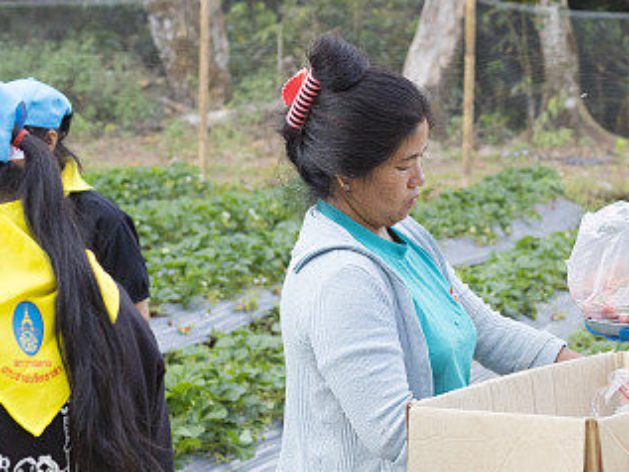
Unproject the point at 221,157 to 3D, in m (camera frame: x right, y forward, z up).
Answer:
(-0.85, 13.83, 0.72)

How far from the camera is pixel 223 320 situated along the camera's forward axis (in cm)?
772

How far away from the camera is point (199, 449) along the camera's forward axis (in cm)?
555

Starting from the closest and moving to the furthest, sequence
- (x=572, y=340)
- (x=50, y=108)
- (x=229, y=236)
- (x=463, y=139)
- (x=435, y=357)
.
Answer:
(x=435, y=357) → (x=50, y=108) → (x=572, y=340) → (x=229, y=236) → (x=463, y=139)

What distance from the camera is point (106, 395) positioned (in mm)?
2221

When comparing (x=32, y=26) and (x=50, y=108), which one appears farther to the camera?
(x=32, y=26)

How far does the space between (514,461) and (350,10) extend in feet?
40.1

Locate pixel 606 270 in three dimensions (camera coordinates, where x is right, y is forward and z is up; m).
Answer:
(0.82, 4.18, -0.10)

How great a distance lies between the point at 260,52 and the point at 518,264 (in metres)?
6.06

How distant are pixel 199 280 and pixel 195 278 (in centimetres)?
2

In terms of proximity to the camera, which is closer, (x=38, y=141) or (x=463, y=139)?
(x=38, y=141)

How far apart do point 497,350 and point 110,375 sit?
116cm

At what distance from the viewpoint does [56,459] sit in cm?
222

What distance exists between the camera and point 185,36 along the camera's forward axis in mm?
14668

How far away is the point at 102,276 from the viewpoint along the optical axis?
2283 millimetres

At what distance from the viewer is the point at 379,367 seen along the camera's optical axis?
264 cm

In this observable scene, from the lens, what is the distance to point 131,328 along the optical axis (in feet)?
7.76

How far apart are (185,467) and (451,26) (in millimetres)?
9223

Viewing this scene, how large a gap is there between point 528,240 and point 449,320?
6783mm

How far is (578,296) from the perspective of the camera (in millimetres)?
4203

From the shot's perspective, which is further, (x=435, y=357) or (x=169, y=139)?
(x=169, y=139)

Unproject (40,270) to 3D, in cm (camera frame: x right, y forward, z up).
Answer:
(-39, 218, -5)

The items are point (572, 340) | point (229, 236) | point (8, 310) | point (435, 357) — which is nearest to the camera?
point (8, 310)
